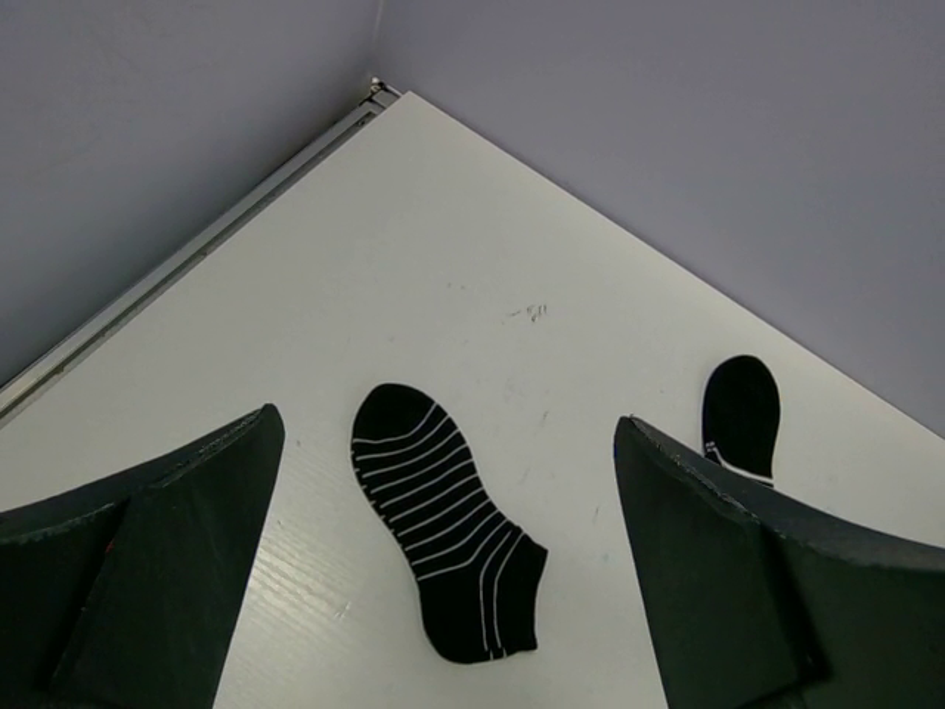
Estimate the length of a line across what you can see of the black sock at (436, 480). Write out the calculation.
Physical span ≈ 20.5 cm
Opposite edges: (393, 384), (513, 653)
Apparent span = √((513 − 393)² + (653 − 384)²) = 295 px
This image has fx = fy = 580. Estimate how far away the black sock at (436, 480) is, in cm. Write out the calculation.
Depth = focal length × physical span ÷ apparent span = 580 × 20.5 ÷ 295 = 40.3 cm
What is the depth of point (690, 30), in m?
0.474
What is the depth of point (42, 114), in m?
0.321
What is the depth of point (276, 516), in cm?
38.0
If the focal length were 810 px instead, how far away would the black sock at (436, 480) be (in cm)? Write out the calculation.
Depth = focal length × physical span ÷ apparent span = 810 × 20.5 ÷ 295 = 56.3 cm
